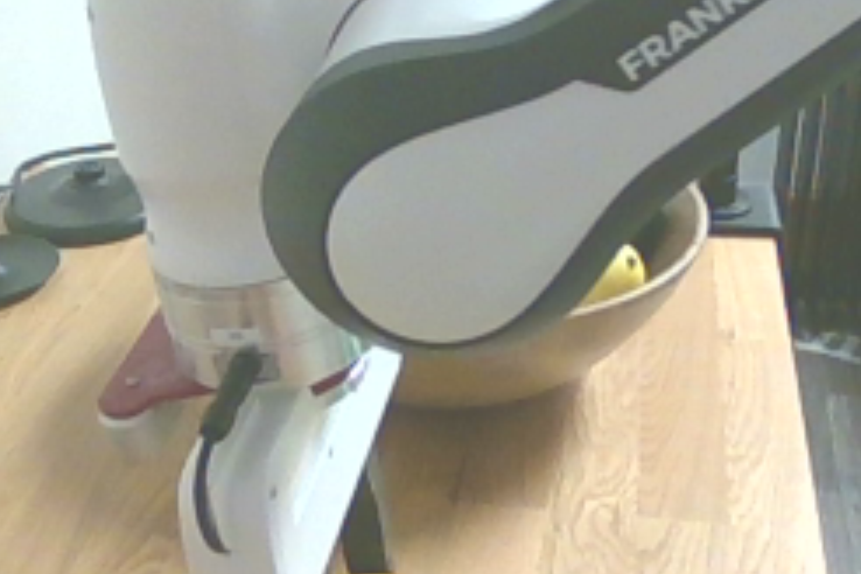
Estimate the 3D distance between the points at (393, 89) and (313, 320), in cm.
14.8
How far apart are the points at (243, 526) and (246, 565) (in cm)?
1.5
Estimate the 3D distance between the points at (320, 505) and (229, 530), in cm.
6.0
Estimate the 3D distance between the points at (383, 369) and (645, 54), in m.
0.289
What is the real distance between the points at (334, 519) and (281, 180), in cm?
19.5
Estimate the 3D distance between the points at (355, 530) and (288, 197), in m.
0.275
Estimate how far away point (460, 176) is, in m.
0.366
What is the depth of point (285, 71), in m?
0.461
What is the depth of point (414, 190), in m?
0.368
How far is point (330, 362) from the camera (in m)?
0.513
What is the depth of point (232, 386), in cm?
49.4
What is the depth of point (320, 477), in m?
0.534
